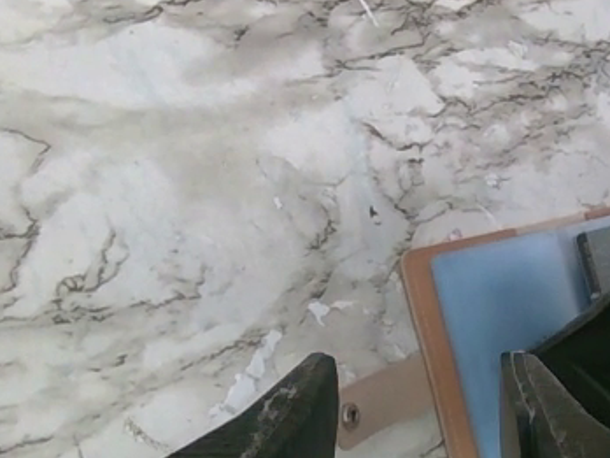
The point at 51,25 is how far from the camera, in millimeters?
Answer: The z-distance from the camera to the point at 51,25 is 286 mm.
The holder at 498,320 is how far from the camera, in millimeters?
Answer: The z-distance from the camera to the holder at 498,320 is 312 mm.
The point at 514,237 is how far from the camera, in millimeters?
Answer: The z-distance from the camera to the point at 514,237 is 328 mm.
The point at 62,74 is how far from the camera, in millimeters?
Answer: The z-distance from the camera to the point at 62,74 is 283 mm.
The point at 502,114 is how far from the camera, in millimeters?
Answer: The z-distance from the camera to the point at 502,114 is 340 mm.
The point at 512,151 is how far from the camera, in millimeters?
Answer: The z-distance from the camera to the point at 512,151 is 338 mm.
